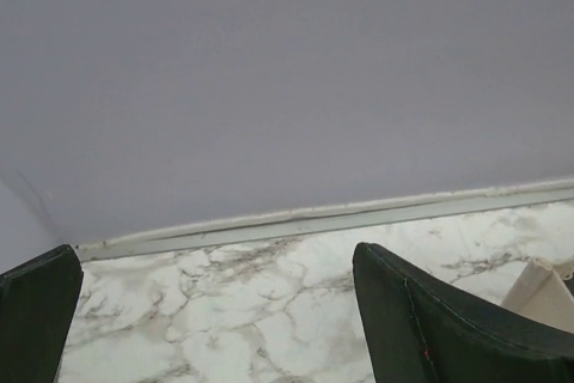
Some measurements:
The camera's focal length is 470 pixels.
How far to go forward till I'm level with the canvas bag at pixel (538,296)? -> Along the tool axis, the canvas bag at pixel (538,296) sits beyond the tool tip by 0.056 metres.
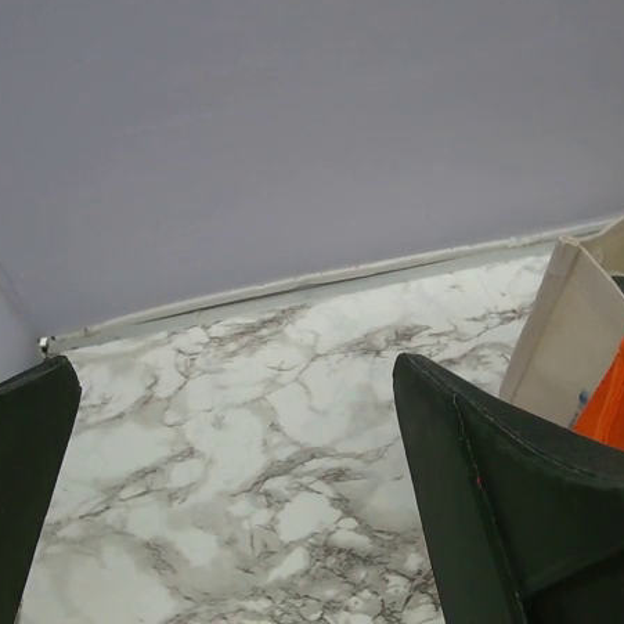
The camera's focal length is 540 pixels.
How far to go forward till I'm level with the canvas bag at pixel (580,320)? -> Along the tool axis, the canvas bag at pixel (580,320) sits beyond the tool tip by 0.114 metres.
